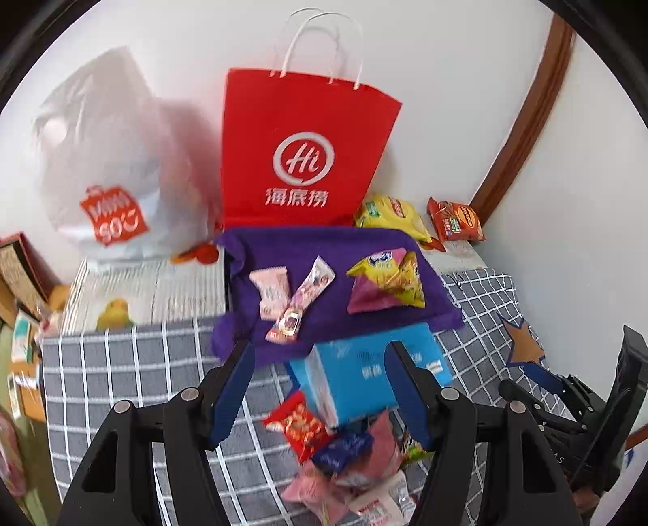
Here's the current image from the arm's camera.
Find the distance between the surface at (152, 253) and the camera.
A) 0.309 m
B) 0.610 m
A
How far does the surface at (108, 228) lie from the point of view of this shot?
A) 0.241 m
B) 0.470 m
A
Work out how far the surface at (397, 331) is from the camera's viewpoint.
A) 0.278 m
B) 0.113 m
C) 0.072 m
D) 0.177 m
A
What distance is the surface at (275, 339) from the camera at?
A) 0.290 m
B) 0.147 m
A
